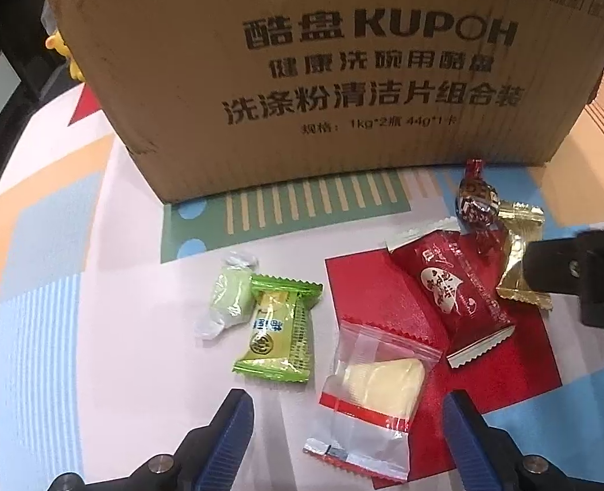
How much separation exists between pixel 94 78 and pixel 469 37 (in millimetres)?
147

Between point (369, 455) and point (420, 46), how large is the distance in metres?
0.16

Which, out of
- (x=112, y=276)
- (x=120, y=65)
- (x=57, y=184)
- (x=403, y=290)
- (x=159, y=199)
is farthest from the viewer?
(x=57, y=184)

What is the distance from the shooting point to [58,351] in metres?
0.17

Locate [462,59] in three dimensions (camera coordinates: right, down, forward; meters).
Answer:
(0.062, -0.080, 0.121)

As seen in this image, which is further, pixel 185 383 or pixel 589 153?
pixel 589 153

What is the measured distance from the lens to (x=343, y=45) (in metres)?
0.12

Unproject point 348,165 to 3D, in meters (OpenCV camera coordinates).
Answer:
(0.023, -0.042, 0.181)

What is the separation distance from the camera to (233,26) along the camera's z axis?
108 millimetres

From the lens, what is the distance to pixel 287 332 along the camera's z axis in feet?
0.46

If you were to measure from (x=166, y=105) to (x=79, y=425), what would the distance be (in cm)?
16.2

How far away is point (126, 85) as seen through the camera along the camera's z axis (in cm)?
12.0

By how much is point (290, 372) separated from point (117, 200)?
165mm

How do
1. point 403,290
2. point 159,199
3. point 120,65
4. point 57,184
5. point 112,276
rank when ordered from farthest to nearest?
point 57,184 > point 159,199 > point 112,276 > point 403,290 > point 120,65

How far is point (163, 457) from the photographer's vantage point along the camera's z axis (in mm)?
74

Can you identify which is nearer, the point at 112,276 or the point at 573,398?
the point at 573,398

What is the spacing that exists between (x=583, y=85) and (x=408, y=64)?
0.09 m

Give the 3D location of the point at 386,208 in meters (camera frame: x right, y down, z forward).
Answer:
(0.043, -0.020, 0.179)

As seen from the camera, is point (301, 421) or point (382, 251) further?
point (382, 251)

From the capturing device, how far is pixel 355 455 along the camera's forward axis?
0.12 meters

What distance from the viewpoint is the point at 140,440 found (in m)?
0.14

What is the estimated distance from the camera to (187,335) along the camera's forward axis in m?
0.16
